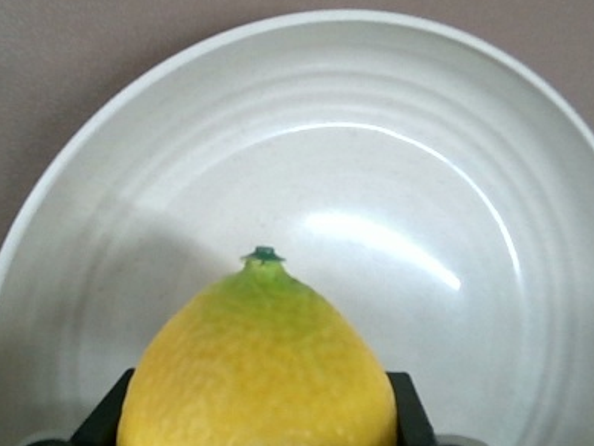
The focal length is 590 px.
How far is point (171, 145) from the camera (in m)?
0.15
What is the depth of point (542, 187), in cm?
18.2
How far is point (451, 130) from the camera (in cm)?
17.4
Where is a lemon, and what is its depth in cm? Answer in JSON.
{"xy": [257, 436], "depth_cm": 11.1}
